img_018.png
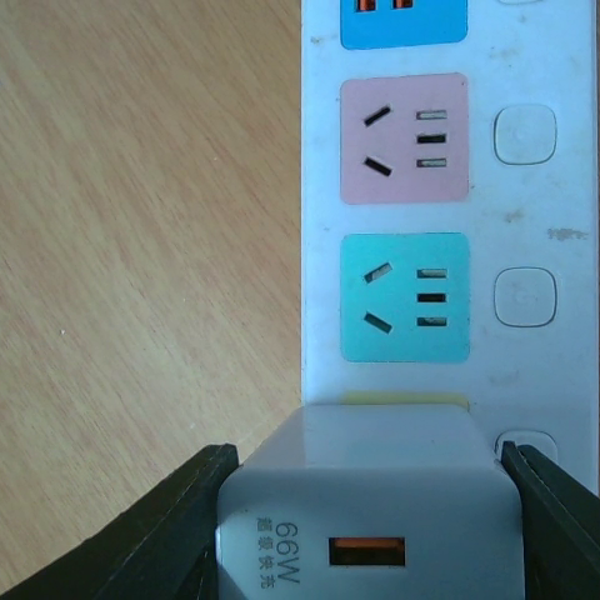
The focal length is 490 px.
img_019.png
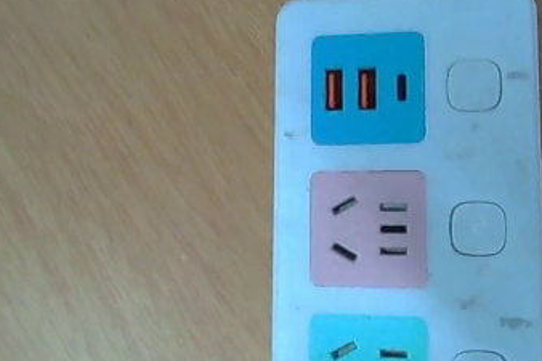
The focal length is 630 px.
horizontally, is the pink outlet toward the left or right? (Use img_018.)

right

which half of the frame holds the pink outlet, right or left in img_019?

right

